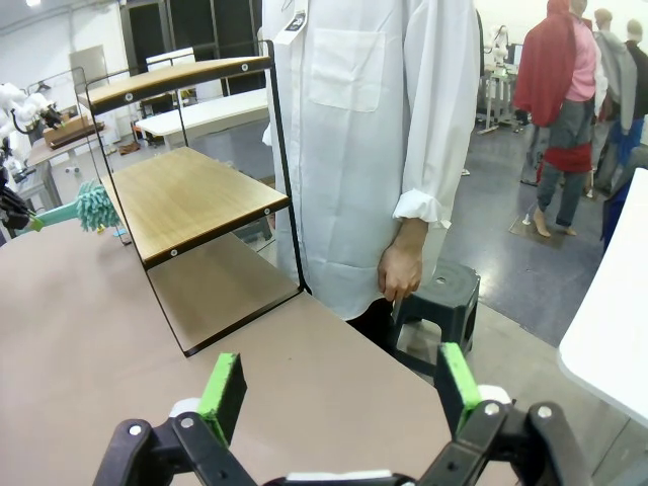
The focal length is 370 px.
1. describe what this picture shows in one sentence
a gripper with green-tipped fingers faces a small wood and black metal shelf on a table, with a teal duster to the left, a person in a white shirt standing behind, and mannequins in the background.
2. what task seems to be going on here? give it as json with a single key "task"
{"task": "dusting a small shelf"}
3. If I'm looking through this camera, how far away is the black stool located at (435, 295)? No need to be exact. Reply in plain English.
Looks like 117cm.
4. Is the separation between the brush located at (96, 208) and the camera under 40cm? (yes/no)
No.
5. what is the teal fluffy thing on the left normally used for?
it's normally used for dusting and wiping surfaces clean.
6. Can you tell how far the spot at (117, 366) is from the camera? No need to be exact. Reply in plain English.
45cm.
